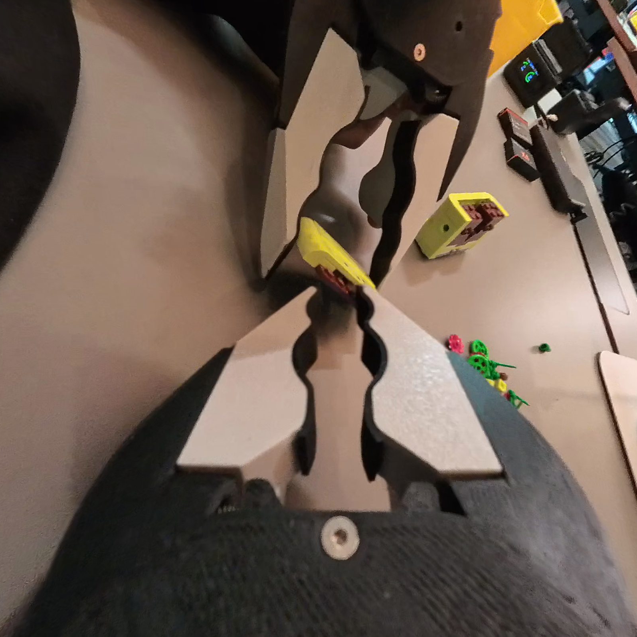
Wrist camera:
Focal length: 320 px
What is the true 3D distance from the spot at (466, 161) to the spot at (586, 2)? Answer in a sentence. From the spot at (466, 161) to the spot at (586, 2) it is 255.7 cm.
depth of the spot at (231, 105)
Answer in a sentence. The spot at (231, 105) sits 19.9 cm from the camera.
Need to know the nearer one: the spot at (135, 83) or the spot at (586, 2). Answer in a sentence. From the camera's viewpoint, the closer of the spot at (135, 83) and the spot at (586, 2) is the spot at (135, 83).
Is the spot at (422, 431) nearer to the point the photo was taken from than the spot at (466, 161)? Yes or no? Yes.
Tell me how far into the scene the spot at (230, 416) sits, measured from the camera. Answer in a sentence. The range from the camera to the spot at (230, 416) is 7.6 cm.
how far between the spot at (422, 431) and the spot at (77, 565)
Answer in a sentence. A string stretched from the spot at (422, 431) to the spot at (77, 565) would measure 6.4 cm.
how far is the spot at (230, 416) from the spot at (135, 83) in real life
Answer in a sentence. The vector from the spot at (135, 83) to the spot at (230, 416) has a length of 18.9 cm.
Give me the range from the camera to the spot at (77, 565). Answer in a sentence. The distance from the camera to the spot at (77, 565) is 5.3 cm.
